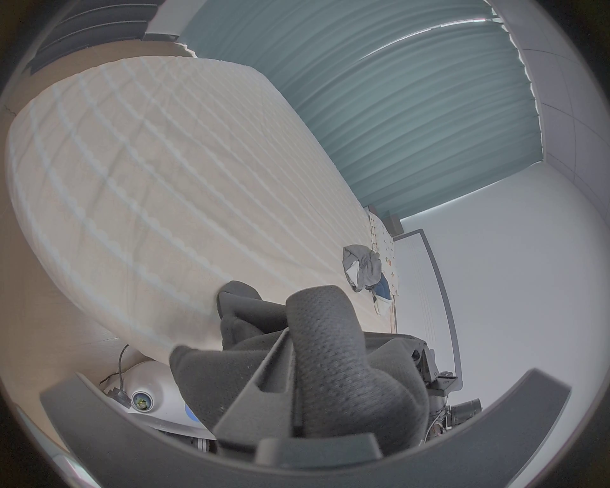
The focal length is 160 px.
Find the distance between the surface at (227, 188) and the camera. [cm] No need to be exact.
~37 centimetres
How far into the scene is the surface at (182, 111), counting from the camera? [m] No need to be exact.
~0.30 metres
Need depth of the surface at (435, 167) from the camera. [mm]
~1308 millimetres
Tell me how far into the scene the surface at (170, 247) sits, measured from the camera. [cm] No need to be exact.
~24 centimetres
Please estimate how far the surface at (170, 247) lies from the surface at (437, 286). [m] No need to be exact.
~1.57 metres
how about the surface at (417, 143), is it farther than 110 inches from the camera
no
